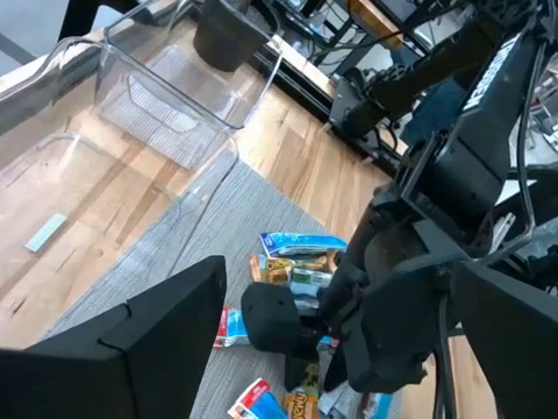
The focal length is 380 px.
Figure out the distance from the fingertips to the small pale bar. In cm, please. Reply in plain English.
About 31.8cm.

